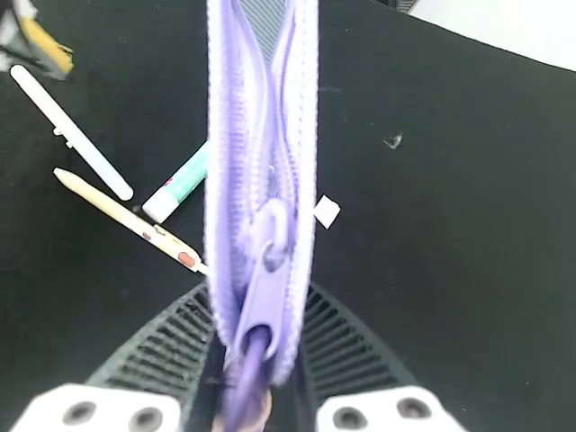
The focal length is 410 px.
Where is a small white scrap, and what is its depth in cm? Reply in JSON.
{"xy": [327, 211], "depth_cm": 37.1}
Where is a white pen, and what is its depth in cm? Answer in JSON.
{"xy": [73, 135], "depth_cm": 33.2}
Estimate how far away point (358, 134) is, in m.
0.40
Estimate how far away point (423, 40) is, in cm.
46.1
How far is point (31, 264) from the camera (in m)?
0.30
